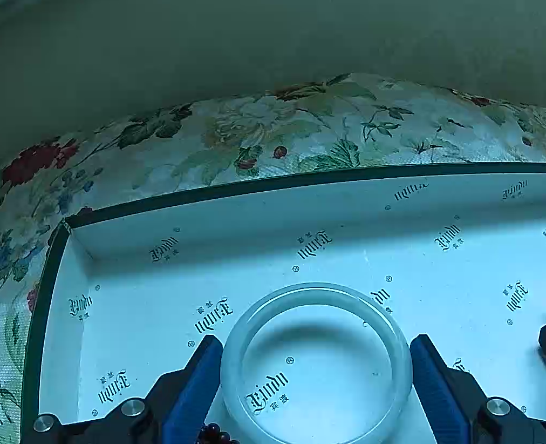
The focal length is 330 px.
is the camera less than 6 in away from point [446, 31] no
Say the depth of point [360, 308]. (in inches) 4.7 in
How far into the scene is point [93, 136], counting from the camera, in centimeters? 29.9 cm
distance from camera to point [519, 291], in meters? 0.134 m
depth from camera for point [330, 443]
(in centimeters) 10.5 cm
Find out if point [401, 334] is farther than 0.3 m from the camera no
